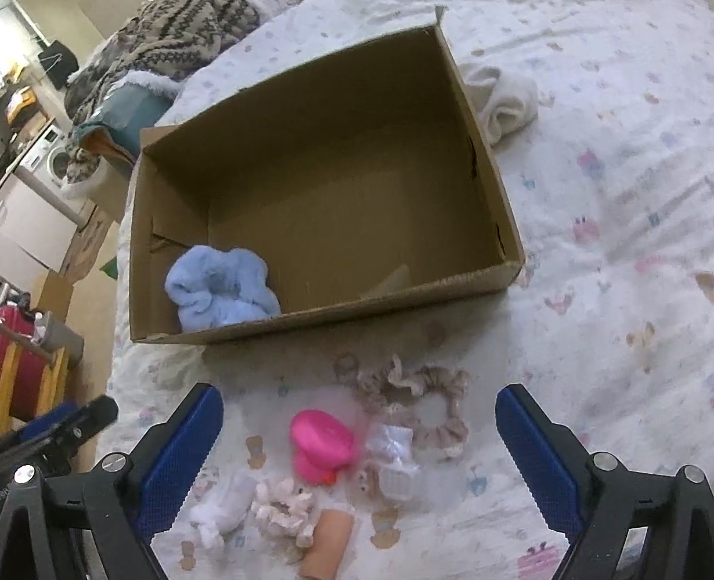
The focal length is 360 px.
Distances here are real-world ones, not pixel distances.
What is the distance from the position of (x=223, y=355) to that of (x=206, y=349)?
0.072 feet

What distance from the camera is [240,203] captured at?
1.146ft

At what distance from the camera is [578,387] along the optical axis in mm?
176

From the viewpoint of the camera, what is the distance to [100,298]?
150.3 cm

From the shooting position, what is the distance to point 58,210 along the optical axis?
6.560 ft

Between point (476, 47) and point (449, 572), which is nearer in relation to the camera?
point (449, 572)

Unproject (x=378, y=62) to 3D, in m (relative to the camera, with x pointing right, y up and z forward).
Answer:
(0.015, 0.171, 0.230)

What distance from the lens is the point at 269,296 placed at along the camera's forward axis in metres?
0.293

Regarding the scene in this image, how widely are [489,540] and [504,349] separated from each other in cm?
11.7

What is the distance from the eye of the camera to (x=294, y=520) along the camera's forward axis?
18.4 centimetres

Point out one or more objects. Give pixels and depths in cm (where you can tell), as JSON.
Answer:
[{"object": "white soft toy", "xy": [220, 512], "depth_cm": 21.1}, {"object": "open cardboard box", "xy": [504, 259]}, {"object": "white patterned quilt", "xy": [655, 236], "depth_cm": 20.6}, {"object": "tan roll", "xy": [327, 544], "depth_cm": 17.4}, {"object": "rolled white towel", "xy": [504, 105], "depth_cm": 27.5}, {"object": "beige scrunchie", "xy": [423, 399], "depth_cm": 22.0}]

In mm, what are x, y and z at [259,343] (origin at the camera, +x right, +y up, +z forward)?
(-84, -46, 295)

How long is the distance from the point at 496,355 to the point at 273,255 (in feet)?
0.692

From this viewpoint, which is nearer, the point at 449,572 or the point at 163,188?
the point at 449,572

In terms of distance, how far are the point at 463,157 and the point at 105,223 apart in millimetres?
2524

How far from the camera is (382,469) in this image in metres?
0.190

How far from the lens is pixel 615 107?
0.263m
